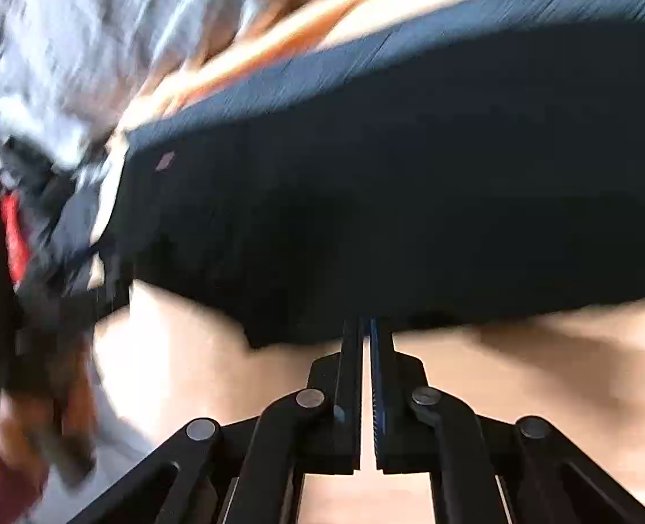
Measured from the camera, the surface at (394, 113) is 0.181 m away.
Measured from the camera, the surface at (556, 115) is 0.125 m away.
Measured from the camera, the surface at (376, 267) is 0.176 m away.
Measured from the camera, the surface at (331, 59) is 0.214 m away.
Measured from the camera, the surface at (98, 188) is 0.541 m away.
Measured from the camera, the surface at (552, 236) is 0.125 m away.
